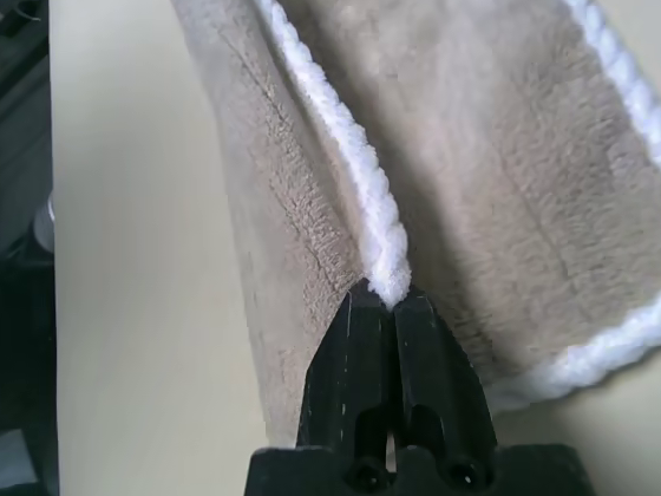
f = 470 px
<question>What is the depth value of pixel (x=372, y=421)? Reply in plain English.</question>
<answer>Estimated at 82 millimeters.</answer>
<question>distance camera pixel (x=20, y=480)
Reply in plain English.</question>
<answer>Roughly 367 millimeters from the viewpoint.</answer>
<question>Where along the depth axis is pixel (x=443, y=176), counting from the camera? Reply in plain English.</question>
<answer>I'd estimate 153 millimeters.</answer>
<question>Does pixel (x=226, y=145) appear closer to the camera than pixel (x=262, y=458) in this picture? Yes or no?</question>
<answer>no</answer>
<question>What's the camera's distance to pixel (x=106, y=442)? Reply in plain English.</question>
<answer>Somewhere near 187 millimeters.</answer>
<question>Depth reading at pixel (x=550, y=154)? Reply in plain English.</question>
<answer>140 millimeters or so.</answer>
